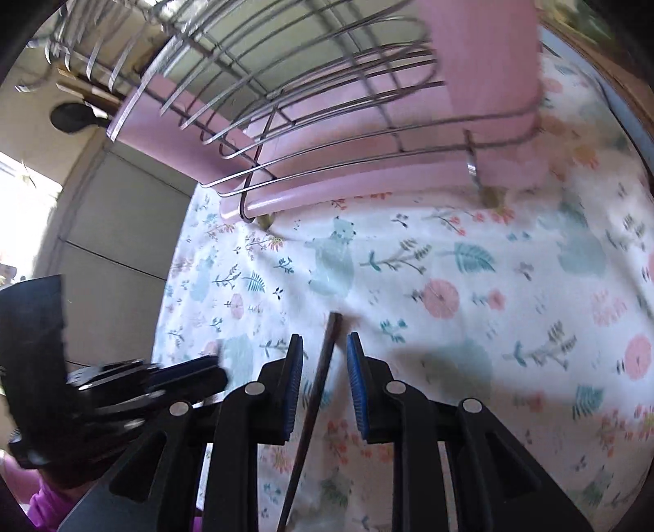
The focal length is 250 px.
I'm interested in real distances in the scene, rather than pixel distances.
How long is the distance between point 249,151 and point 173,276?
0.662ft

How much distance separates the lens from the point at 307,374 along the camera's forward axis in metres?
0.15

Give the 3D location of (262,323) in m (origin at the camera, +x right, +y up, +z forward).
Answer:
(-0.049, -0.035, 0.189)

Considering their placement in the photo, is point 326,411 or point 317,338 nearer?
point 326,411

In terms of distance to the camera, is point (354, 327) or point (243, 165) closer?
point (354, 327)

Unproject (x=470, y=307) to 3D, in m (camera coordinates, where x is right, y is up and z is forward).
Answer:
(0.077, -0.015, 0.118)

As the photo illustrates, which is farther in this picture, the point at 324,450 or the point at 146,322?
the point at 146,322

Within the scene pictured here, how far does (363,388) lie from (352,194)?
0.12 metres

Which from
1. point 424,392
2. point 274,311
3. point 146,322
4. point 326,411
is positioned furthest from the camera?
point 146,322

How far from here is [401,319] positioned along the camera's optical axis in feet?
0.45

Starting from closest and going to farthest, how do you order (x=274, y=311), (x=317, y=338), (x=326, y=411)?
(x=326, y=411) < (x=317, y=338) < (x=274, y=311)

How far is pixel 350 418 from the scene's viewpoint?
0.430 feet

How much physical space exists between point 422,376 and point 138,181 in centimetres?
100.3

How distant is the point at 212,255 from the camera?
0.842 feet

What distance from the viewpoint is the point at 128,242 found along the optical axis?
0.66 m

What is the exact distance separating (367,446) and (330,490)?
0.140 feet

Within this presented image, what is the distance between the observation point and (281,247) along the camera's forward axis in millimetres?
198

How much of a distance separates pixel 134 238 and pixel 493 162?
946 millimetres

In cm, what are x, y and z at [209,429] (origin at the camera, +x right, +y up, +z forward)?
(-3.5, -4.5, 6.0)

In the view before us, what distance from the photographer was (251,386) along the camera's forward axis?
77 millimetres

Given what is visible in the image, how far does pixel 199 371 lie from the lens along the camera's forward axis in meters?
0.14

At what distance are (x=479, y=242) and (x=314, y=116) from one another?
0.15m

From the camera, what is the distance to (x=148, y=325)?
0.71 m
